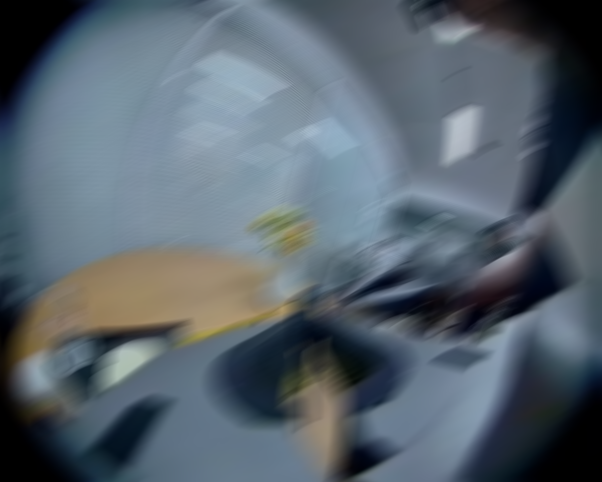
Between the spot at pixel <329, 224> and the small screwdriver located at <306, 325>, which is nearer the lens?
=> small screwdriver located at <306, 325>
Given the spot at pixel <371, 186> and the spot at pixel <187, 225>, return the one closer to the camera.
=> spot at pixel <187, 225>
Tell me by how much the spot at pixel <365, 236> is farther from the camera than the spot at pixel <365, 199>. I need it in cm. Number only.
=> 44.5
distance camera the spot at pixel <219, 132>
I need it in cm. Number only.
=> 62.4
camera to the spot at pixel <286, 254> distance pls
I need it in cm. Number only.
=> 43.4
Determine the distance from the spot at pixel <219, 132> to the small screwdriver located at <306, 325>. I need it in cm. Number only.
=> 99.8
